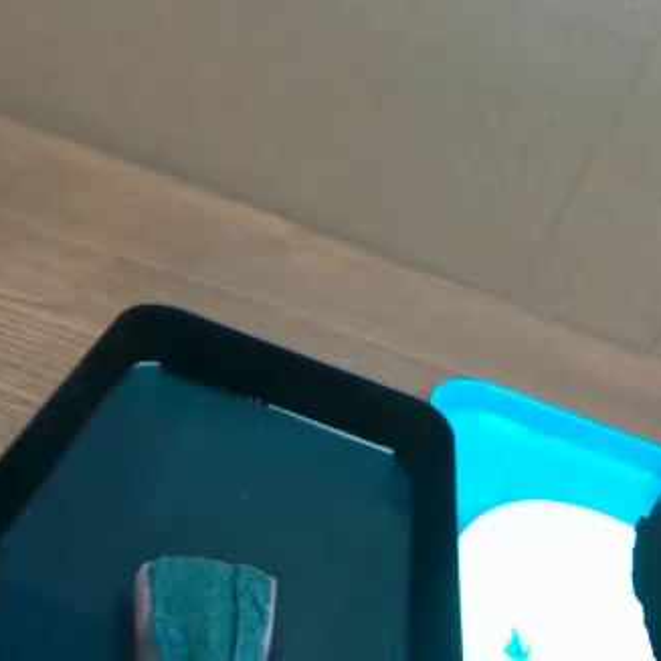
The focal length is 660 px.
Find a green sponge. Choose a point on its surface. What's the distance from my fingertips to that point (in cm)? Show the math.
Where the fingertips would meet: pixel (312, 531), depth ≈ 9.5 cm
Green sponge: pixel (203, 599), depth ≈ 23.4 cm
Forward = object depth - fingertip depth = 23.4 - 9.5 = 13.9 cm
Right of the fingertips ≈ -4.1 cm
Down from the fingertips ≈ 7.4 cm
Straight-line distance = √(forward² + right² + down²) = √(13.9² + (-4.1)² + 7.4²) = 16.3 cm
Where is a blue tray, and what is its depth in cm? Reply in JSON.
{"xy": [540, 451], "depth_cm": 42.9}
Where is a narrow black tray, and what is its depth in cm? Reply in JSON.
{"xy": [207, 447], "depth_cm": 33.3}
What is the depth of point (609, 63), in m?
0.538
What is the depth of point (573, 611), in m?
0.318
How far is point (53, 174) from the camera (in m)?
0.546
